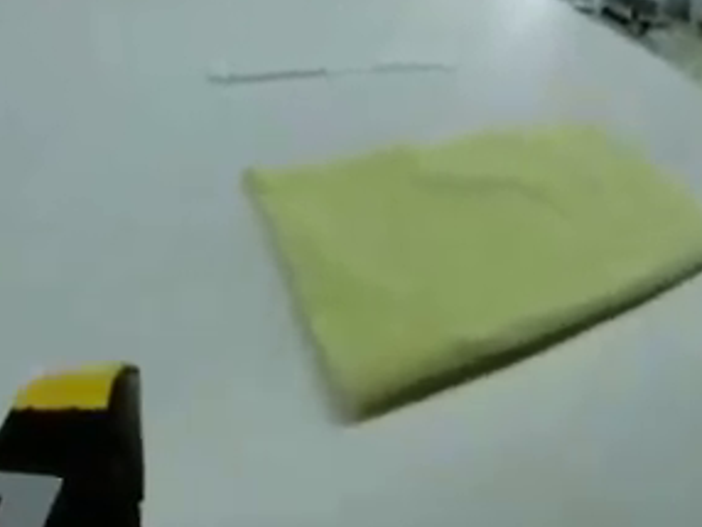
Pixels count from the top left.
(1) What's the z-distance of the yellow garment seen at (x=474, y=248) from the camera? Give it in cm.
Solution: 36.2 cm.
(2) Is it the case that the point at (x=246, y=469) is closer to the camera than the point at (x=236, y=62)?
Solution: Yes.
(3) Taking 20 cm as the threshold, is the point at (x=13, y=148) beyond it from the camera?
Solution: Yes.
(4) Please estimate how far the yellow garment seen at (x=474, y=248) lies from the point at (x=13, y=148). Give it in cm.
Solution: 40.6 cm.
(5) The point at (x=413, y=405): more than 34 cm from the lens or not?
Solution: No.
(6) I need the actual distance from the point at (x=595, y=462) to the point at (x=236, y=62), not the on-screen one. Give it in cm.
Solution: 52.3 cm.
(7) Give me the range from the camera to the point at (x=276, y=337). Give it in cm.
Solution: 30.0 cm.
